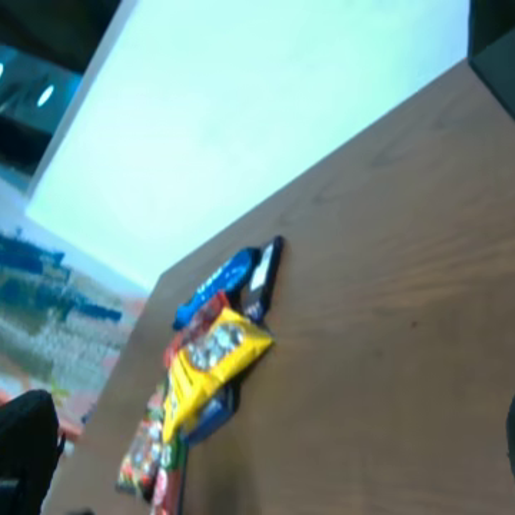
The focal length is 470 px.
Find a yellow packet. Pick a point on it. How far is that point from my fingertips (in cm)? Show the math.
Where the fingertips would meet: pixel (275, 425), depth ~ 9.5 cm
Yellow packet: pixel (221, 352), depth ~ 52.3 cm
Ahead = object depth - fingertip depth = 52.3 - 9.5 = 42.8 cm
Right of the fingertips ~ -6.2 cm
Down from the fingertips ~ 7.5 cm
Total distance = sqrt(ahead**2 + right**2 + down**2) = sqrt(42.8**2 + (-6.2)**2 + 7.5**2) = 43.9 cm
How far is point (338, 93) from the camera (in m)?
0.674
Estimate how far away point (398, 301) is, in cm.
39.4
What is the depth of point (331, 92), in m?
0.676
